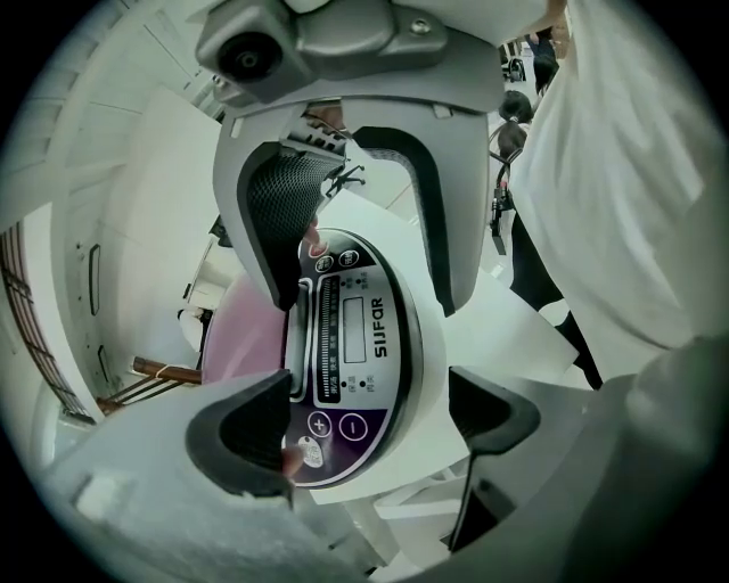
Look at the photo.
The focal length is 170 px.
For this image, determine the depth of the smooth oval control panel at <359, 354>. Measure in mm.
Along the camera's viewing axis, the smooth oval control panel at <359, 354> is 93 mm out.
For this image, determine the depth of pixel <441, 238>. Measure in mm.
Along the camera's viewing axis, pixel <441, 238> is 74 mm out.
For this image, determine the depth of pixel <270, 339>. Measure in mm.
Along the camera's viewing axis, pixel <270, 339> is 110 mm out.
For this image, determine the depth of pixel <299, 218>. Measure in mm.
Along the camera's viewing axis, pixel <299, 218> is 119 mm out.
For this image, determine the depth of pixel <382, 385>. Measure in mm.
Along the camera's viewing axis, pixel <382, 385> is 83 mm out.
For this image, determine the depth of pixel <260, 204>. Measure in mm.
Along the camera's viewing axis, pixel <260, 204> is 90 mm out.
